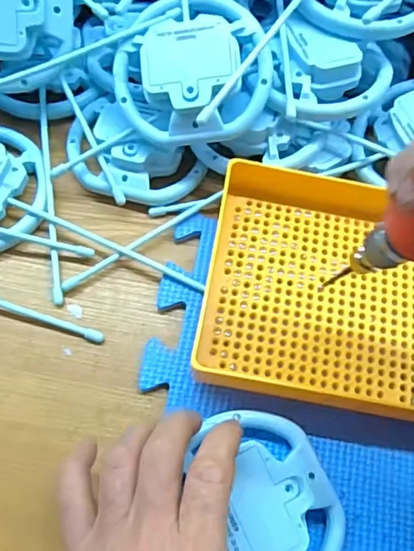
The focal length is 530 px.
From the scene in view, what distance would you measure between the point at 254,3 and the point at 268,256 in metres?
0.202

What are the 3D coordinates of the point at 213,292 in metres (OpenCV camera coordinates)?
(0.004, 0.011, 0.342)

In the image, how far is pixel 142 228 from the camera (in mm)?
384

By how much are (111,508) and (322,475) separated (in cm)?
12.3

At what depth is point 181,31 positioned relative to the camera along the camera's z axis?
1.127 ft

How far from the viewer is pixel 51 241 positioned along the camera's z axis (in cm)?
36.2

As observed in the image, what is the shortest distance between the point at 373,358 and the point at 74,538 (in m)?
0.201

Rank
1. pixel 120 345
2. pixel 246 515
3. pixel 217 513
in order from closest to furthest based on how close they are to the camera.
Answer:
pixel 217 513 → pixel 246 515 → pixel 120 345

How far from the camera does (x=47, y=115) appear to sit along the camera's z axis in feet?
1.311

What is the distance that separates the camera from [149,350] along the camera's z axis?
33.4 cm

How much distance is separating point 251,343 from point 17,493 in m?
0.161

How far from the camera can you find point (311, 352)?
12.93 inches

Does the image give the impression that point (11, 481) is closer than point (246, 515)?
No

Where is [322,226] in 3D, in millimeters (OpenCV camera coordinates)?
(81, -34, 371)

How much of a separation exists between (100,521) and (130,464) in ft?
0.090

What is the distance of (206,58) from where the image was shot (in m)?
0.339

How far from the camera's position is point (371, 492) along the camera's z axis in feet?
1.008

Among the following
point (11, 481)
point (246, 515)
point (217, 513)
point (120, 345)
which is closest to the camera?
point (217, 513)

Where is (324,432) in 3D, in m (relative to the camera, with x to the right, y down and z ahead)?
(0.072, 0.096, 0.321)

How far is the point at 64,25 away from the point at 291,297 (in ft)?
0.794

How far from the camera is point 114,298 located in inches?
14.07

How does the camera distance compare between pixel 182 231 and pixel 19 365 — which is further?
pixel 182 231
